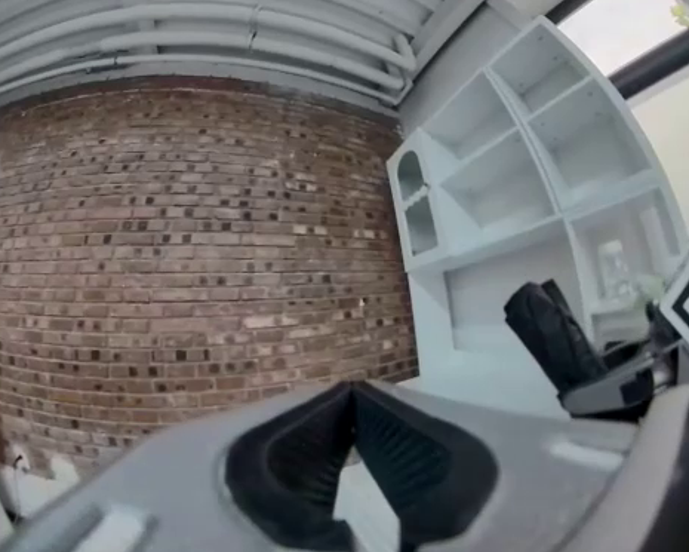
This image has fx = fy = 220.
Comparing the spot at pixel (428,189) with the spot at pixel (366,263), the object at greater depth is the spot at pixel (366,263).
Along the camera's viewing axis, the spot at pixel (464,333) is 1.02m out.
The straight-line distance between the spot at pixel (428,189) and the spot at pixel (294,255) is 0.63m.
Of the two, the spot at pixel (369,116) and the spot at pixel (468,291), the farther is the spot at pixel (369,116).
The spot at pixel (320,299) lies at roughly 0.96m from the camera.
The spot at pixel (294,255) is at a depth of 0.94m.
The distance from the spot at pixel (320,299) to the spot at pixel (366,263) is 0.29m.
